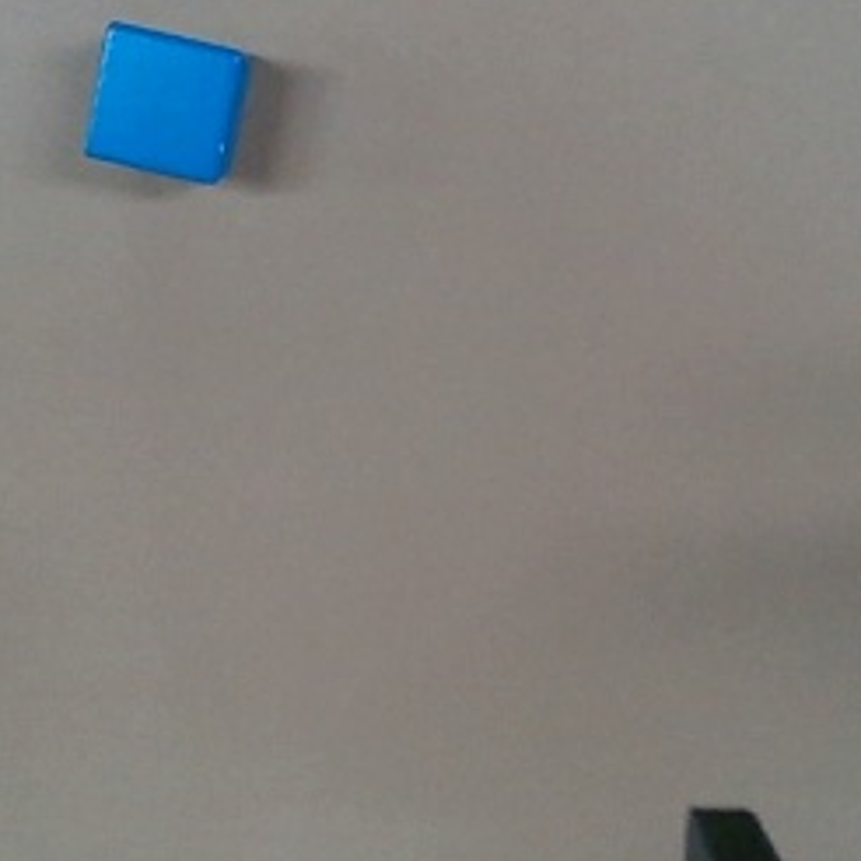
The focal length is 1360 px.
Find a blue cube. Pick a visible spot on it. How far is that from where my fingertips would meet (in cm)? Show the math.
Where the fingertips would meet: pixel (301, 841), depth ≈ 16.4 cm
Blue cube: pixel (169, 106), depth ≈ 49.3 cm
Forward = object depth − fingertip depth = 49.3 − 16.4 = 32.9 cm
Right of the fingertips ≈ -6.9 cm
Down from the fingertips ≈ -14.8 cm
Distance = √(forward² + right² + down²) = √(32.9² + (-6.9)² + (-14.8)²) = 36.7 cm
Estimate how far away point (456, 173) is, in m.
0.54
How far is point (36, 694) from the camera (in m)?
0.59
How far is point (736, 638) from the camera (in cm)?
57.8
